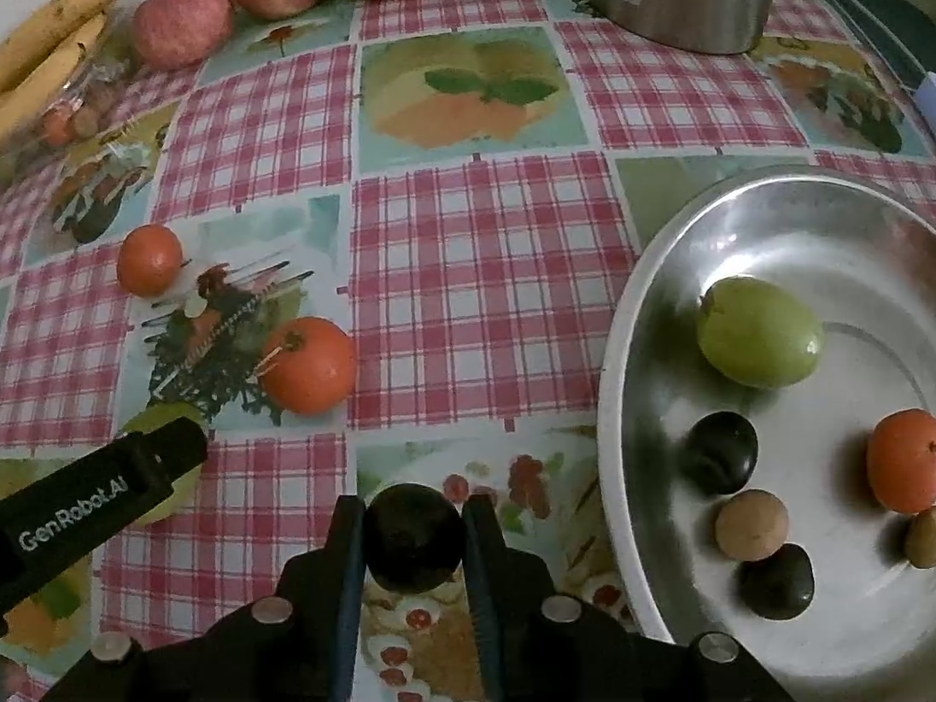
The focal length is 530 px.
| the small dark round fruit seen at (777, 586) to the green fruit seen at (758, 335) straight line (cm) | 8.5 |
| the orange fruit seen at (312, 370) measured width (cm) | 3.0 |
